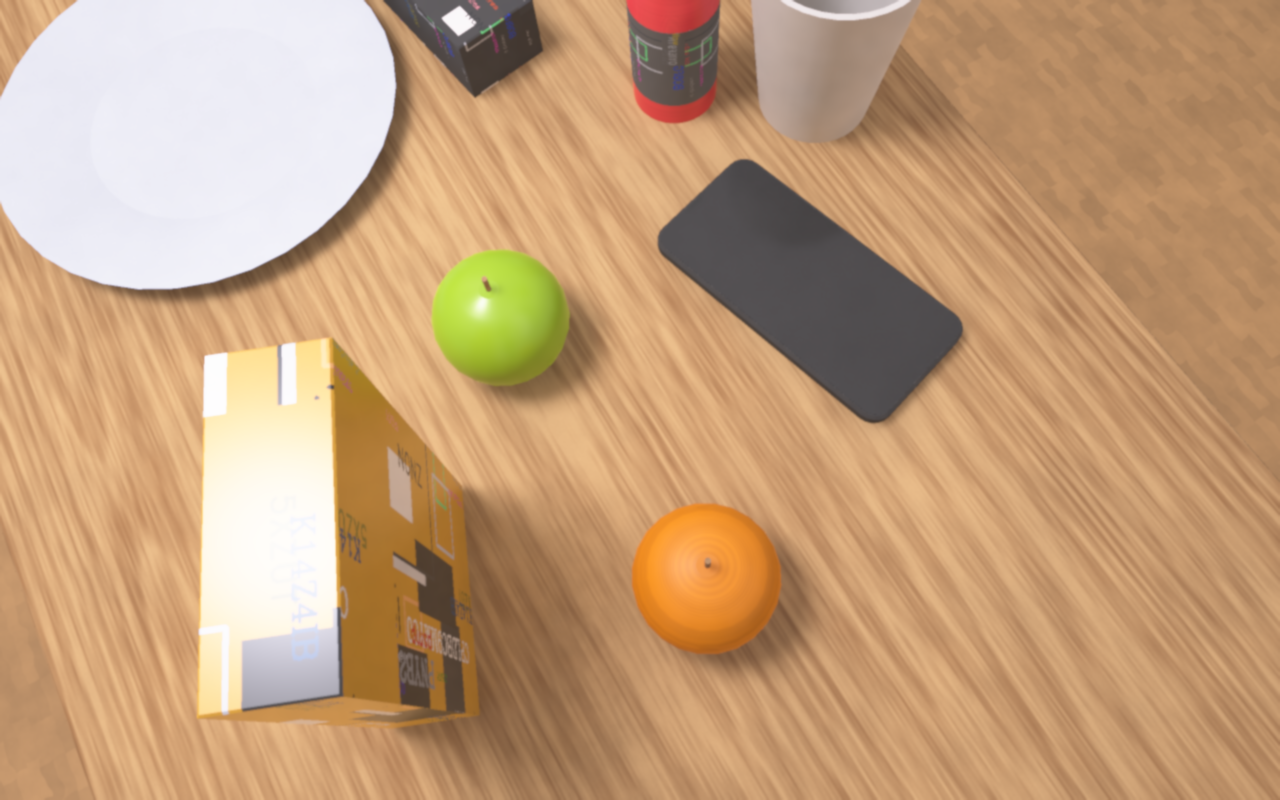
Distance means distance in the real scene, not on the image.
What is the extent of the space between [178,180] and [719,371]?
0.31 meters

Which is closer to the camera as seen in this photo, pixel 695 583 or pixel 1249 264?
pixel 695 583

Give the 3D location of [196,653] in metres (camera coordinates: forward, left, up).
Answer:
(0.423, 0.199, -0.114)

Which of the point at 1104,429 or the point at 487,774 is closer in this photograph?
the point at 487,774

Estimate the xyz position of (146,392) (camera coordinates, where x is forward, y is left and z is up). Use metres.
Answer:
(0.469, 0.246, 0.004)

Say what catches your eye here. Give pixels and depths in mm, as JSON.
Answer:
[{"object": "box", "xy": [326, 551], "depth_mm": 258}, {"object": "plate", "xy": [190, 133], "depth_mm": 516}]

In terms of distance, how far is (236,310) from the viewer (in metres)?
0.48

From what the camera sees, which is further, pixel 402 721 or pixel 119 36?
pixel 119 36

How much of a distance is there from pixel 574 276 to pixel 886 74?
0.21 m

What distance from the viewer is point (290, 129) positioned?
514 millimetres

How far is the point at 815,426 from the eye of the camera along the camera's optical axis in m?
0.45

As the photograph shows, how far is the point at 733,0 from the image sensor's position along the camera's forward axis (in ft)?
1.76

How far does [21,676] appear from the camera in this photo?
1.21 m

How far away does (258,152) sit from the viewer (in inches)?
20.08

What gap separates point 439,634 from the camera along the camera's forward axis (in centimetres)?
35.8

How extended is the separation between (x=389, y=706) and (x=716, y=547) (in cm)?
13.8

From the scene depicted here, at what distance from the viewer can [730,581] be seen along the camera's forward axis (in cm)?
36.8

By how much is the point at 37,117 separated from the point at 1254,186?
1.50 metres
